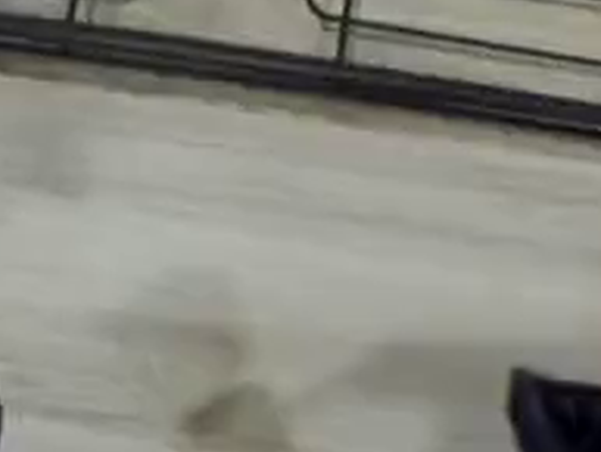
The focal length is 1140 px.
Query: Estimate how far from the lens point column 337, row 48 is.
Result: Roughly 18.8 in
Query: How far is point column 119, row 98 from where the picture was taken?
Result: Roughly 18.6 in
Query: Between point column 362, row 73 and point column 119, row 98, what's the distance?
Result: Roughly 4.2 in
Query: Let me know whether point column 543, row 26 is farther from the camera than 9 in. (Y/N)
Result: Y
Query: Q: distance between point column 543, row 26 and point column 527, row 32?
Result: Roughly 0.3 in
